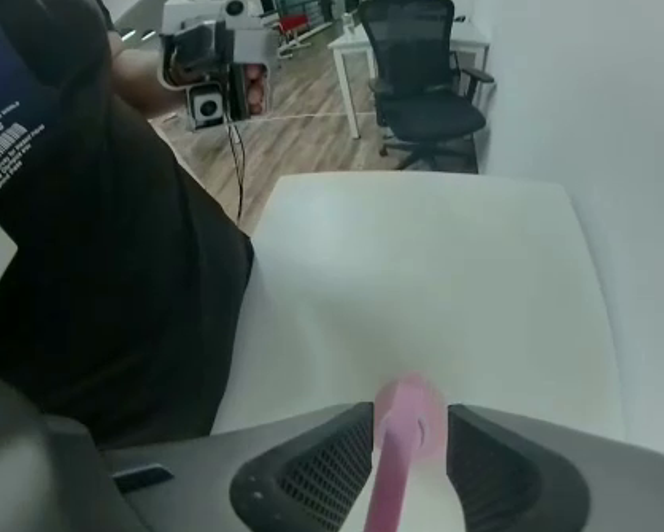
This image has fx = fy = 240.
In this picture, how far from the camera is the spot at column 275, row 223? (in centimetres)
approximately 47.3 centimetres
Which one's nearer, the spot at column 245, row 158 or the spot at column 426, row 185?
the spot at column 426, row 185
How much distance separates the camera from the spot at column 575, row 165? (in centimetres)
approximately 31.0 centimetres
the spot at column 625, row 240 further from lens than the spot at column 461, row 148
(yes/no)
no
